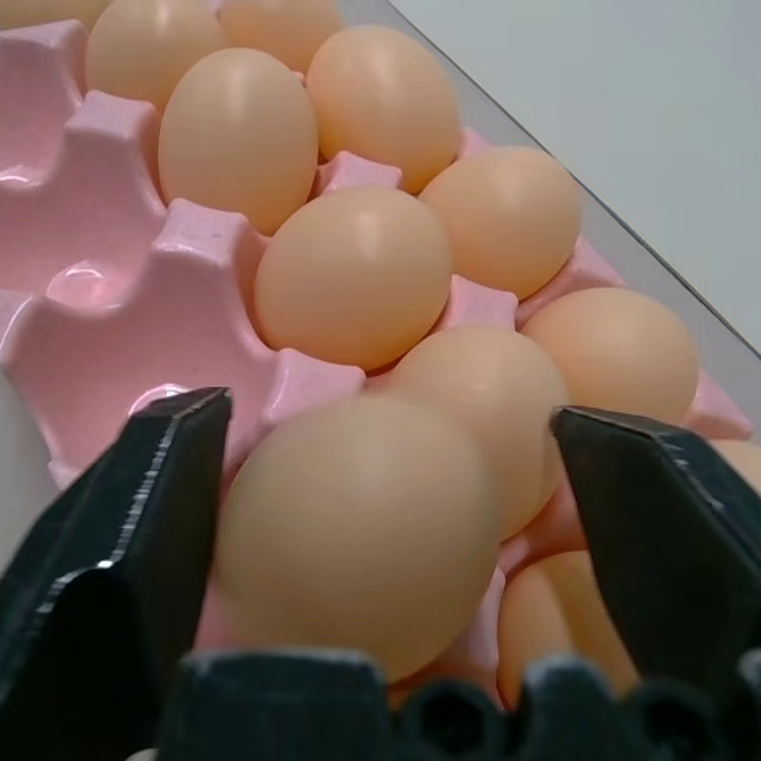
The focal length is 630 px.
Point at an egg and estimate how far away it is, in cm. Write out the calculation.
Position in the image: (382, 95)
Opposite edges: (307, 71), (460, 134)
Apparent size = sqrt((460 - 307)^2 + (134 - 71)^2) = 165 px
Real size ≈ 4.5 cm
Depth = focal length * real size / apparent size = 630 * 4.5 / 165 = 17.2 cm
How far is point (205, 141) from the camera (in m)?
0.144
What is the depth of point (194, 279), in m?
0.131
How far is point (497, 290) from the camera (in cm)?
14.6
